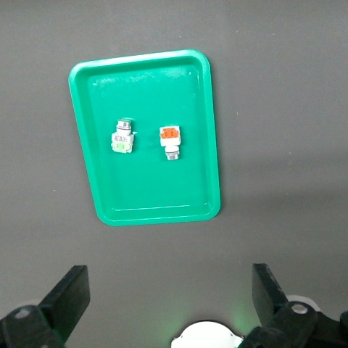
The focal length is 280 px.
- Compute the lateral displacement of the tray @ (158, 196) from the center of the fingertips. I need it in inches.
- left by 2.2 inches
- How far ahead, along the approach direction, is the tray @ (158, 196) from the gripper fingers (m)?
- 0.444 metres
